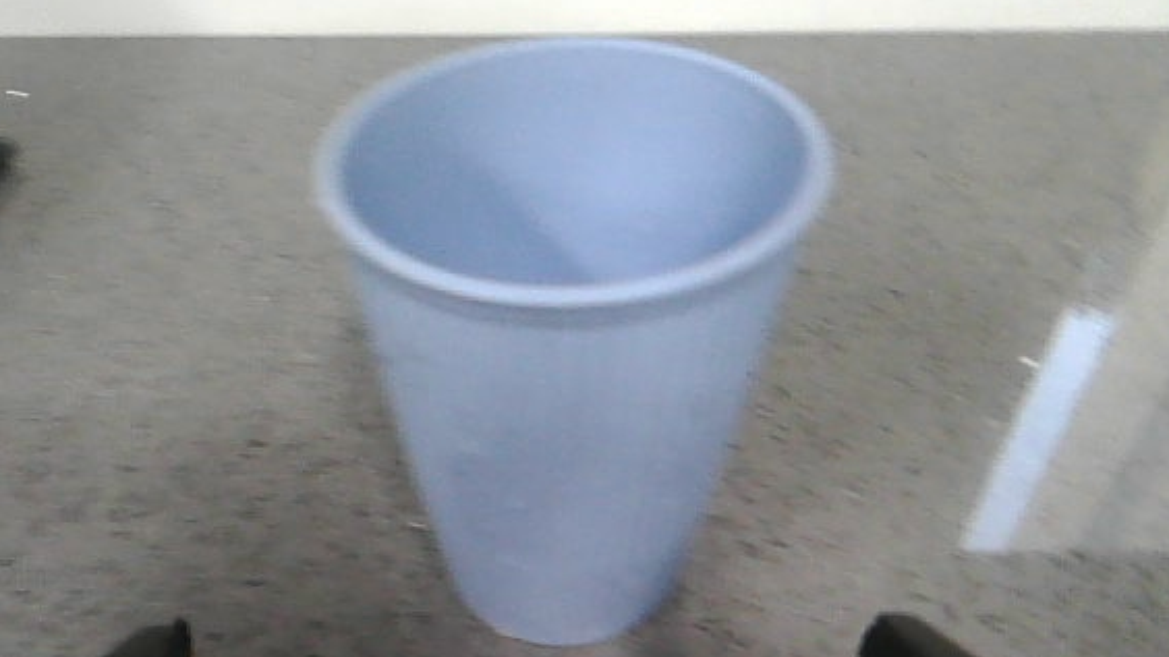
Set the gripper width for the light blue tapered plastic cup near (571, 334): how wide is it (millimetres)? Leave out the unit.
72
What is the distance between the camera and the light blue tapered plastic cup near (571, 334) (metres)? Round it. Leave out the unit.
0.14
